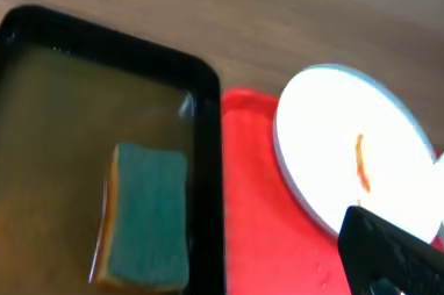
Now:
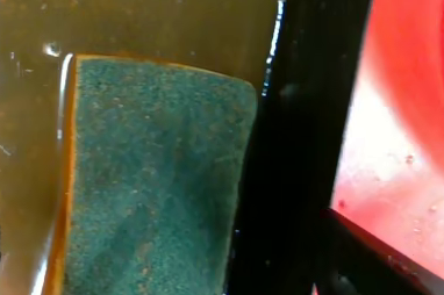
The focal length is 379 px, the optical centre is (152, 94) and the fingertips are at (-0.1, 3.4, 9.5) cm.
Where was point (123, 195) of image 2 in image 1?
[140, 194]
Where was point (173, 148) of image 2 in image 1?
[156, 175]
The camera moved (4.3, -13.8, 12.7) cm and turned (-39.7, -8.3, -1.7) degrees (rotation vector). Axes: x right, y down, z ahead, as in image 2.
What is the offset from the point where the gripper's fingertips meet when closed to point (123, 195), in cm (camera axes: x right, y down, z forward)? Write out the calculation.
In image 1: (140, 194)
Lens distortion: small
Corrected for the turn = (140, 194) rotated by (39.7, 8.3, 1.7) degrees = (200, -82)
Disparity in y = -82 − 195 = -277 px
Pixels from centre = -82 − 94 = -176 px
Depth = (focal length × move down − pixels from centre × move ahead) / disparity = (379 × (-13.8) − (-176) × 12.7) / (-277) = (-5230.2 − (-2235.2)) / (-277) = -2995 / (-277) = 10.8 cm
Right of the camera = (x − centre x) × depth / focal length = (123 − 152) × 10.8 / 379 = -0.8 cm
Down from the camera = (y − centre y) × depth / focal length = (195 − 94) × 10.8 / 379 = 2.9 cm
Offset = (right, down, depth) − fingertips = (-0.8, 2.9, 10.8) − (-0.1, 3.4, 9.5) = (-0.7, -0.5, 1.3) cm
Would closing now pinch that exact spot? maybe
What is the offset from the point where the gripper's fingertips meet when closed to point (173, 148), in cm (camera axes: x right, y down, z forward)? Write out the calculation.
In image 1: (156, 175)
Lens distortion: small
Corrected for the turn = (156, 175) rotated by (39.7, 8.3, 1.7) degrees = (219, -105)
Disparity in y = -105 − 148 = -253 px
Pixels from centre = -105 − 94 = -199 px
Depth = (focal length × move down − pixels from centre × move ahead) / disparity = (379 × (-13.8) − (-199) × 12.7) / (-253) = (-5230.2 − (-2527.3)) / (-253) = -2702.9 / (-253) = 10.7 cm
Right of the camera = (x − centre x) × depth / focal length = (173 − 152) × 10.7 / 379 = 0.6 cm
Down from the camera = (y − centre y) × depth / focal length = (148 − 94) × 10.7 / 379 = 1.5 cm
Offset = (right, down, depth) − fingertips = (0.6, 1.5, 10.7) − (-0.1, 3.4, 9.5) = (0.7, -1.9, 1.2) cm
Would closing now pinch that exact spot? no
